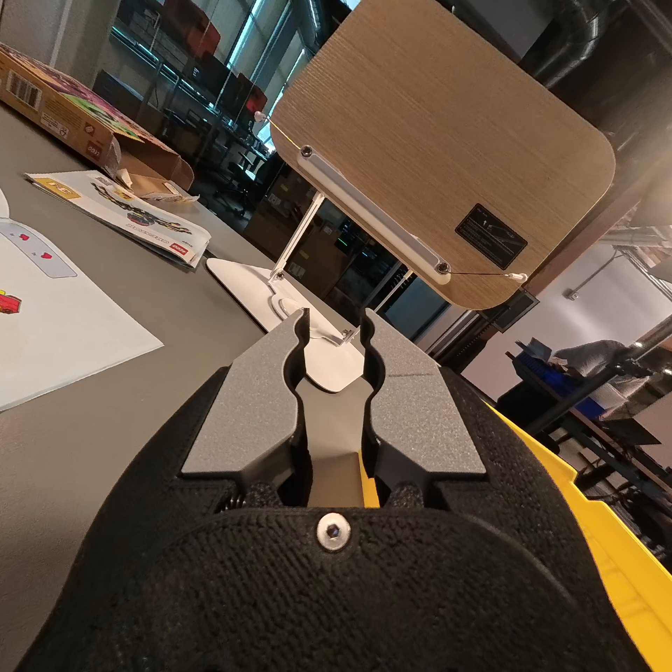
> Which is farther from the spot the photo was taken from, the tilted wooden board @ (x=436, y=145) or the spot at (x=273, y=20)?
the spot at (x=273, y=20)
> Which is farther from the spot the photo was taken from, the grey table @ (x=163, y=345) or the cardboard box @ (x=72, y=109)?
the cardboard box
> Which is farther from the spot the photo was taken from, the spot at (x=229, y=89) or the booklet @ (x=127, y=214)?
the spot at (x=229, y=89)
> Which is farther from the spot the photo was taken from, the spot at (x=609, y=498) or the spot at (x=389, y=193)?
the spot at (x=609, y=498)
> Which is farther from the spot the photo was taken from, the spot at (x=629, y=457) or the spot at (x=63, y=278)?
the spot at (x=629, y=457)
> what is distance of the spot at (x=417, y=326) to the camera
approximately 4266 mm
